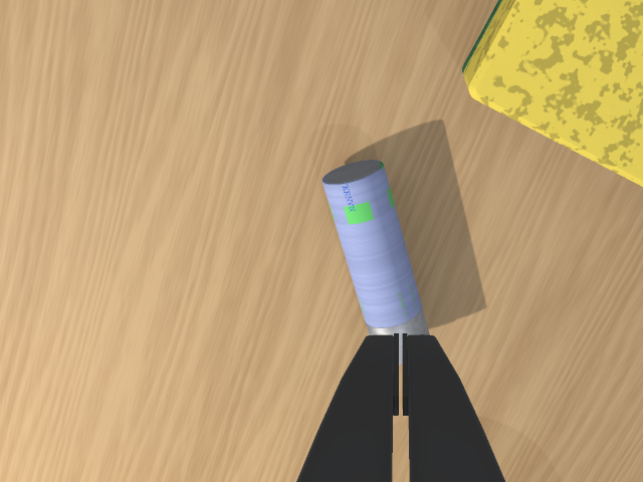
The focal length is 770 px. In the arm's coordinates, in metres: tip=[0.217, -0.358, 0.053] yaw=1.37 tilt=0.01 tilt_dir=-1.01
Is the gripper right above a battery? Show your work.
Battery: at (375, 249)
Where the gripper would land: (402, 166)
Offset right in the image ≈ -0.009 m
Offset up in the image ≈ -0.021 m
Image right, in the arm's axes = (cos(yaw), sin(yaw)) = (cos(1.37), sin(1.37)) = (0.199, 0.980)
Image up, in the arm's axes = (-sin(yaw), cos(yaw)) = (-0.980, 0.199)
Move = offset right · image right + offset up · image up = -0.009 · (0.199, 0.980) + (-0.021) · (-0.980, 0.199) = (0.019, -0.013) m
Goal = tip + move = (0.217, -0.358) + (0.019, -0.013) = (0.236, -0.371) m
Length of the move = √(0.019² + (-0.013)²) = 0.023 m
Lined up (within 0.02 m)? 0.023 ≥ 0.02, so no
